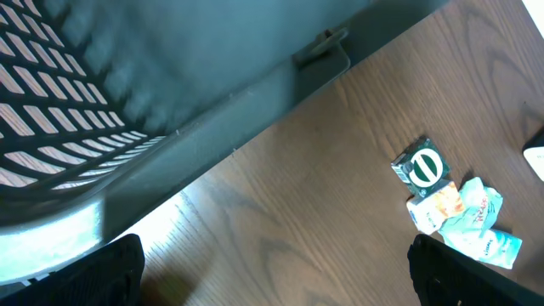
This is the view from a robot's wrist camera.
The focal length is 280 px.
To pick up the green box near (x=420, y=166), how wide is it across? In reality, the green box near (x=420, y=166) is 65 mm wide.
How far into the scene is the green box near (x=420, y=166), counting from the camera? The green box near (x=420, y=166) appears at a camera distance of 398 mm.
